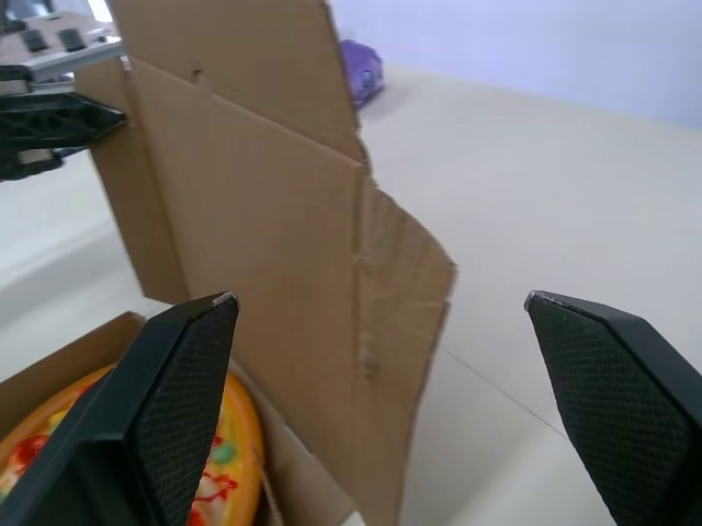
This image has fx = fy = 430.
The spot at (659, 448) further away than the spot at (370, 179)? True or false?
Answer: false
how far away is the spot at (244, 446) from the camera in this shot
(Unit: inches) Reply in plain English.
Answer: It's about 8.9 in away.
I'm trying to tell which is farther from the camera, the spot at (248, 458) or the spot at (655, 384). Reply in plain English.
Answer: I think the spot at (248, 458).
